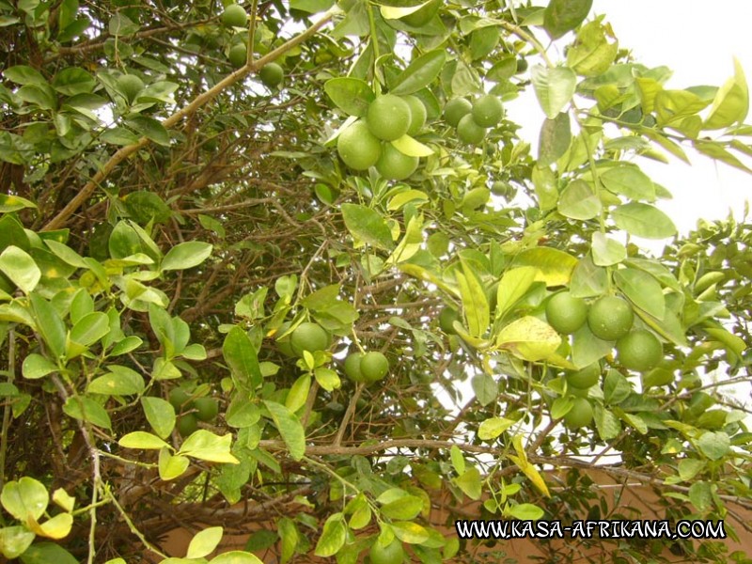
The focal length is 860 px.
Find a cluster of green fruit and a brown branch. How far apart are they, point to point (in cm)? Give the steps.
Cluster of green fruit: at (607, 327), depth ≈ 98.2 cm
Brown branch: at (179, 118), depth ≈ 134.0 cm
Offset across the image ≈ 65.0 cm
Depth offset = 134.0 − 98.2 = 35.8 cm
Straight-line distance = √(offset across the image² + depth offset²) = √(65.0² + 35.8²) = 74.2 cm
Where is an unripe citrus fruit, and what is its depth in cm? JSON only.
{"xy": [358, 147], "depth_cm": 100.8}
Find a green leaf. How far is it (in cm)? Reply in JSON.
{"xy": [473, 301], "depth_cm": 97.1}
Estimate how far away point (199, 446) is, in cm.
97.9
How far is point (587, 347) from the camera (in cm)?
102.8
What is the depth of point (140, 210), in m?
1.483
